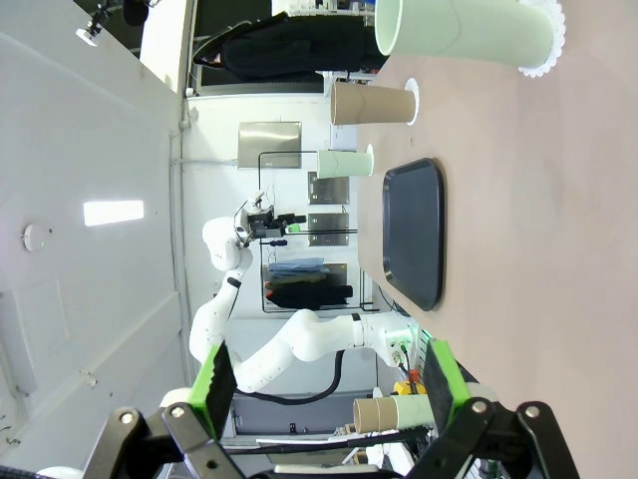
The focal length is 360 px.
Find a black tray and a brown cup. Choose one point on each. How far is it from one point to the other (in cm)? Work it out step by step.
Black tray: at (414, 232), depth ≈ 68.4 cm
Brown cup: at (371, 104), depth ≈ 63.0 cm
Gap across the image ≈ 25.0 cm
Depth gap = 68.4 - 63.0 = 5.4 cm
Total distance = √(gap across the image² + depth gap²) = √(25.0² + 5.4²) = 25.6 cm
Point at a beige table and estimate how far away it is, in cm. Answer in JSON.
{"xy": [537, 230], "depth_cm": 32.0}
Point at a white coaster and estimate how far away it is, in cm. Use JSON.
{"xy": [552, 40], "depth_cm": 25.0}
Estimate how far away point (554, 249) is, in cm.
29.4
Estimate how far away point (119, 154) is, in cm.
260.9
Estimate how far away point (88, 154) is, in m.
2.122
